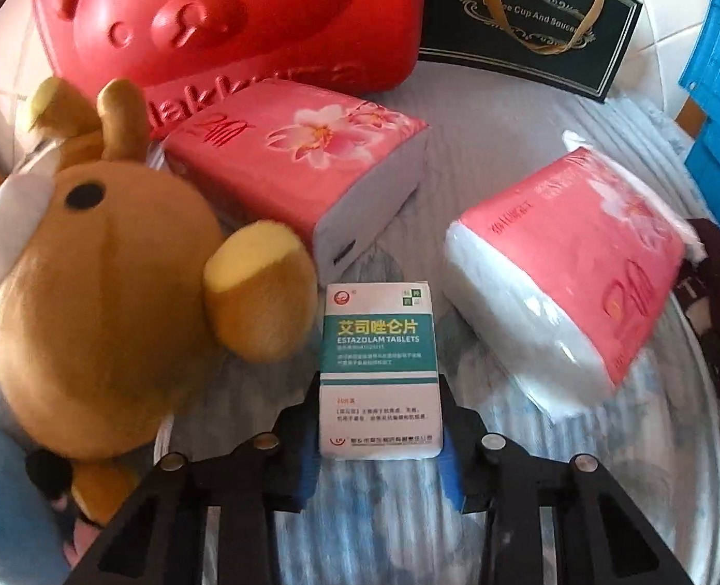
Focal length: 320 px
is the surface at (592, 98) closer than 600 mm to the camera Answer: Yes
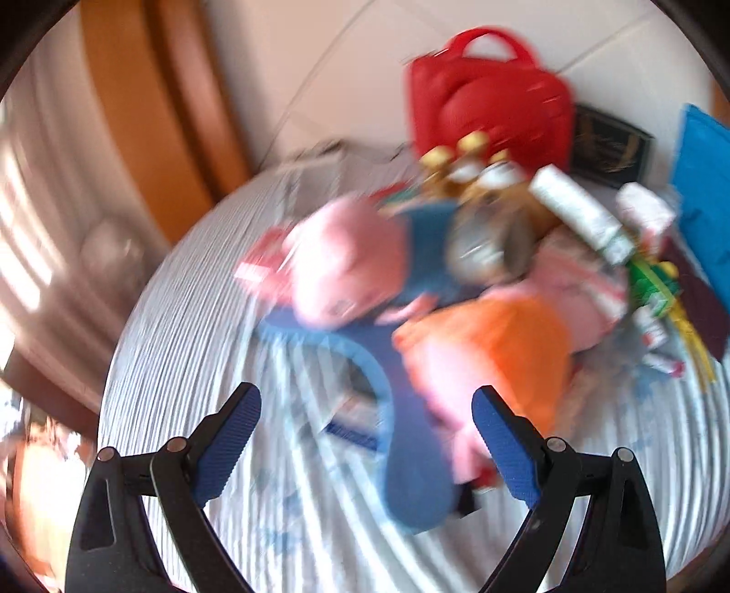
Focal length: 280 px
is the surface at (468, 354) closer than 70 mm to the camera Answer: No
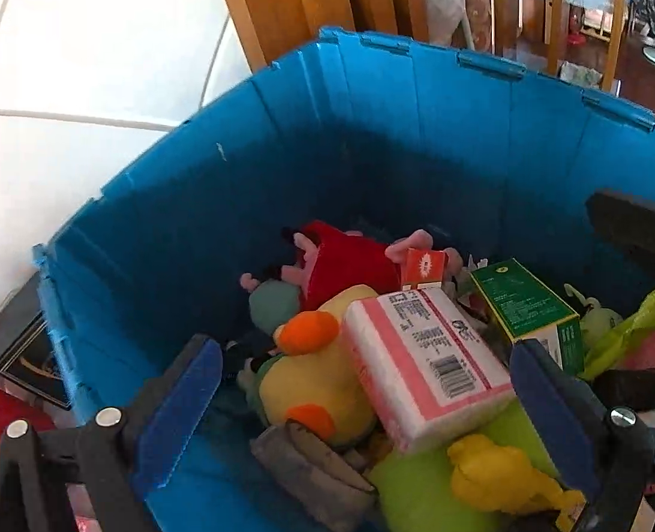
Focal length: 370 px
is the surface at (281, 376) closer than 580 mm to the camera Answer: Yes
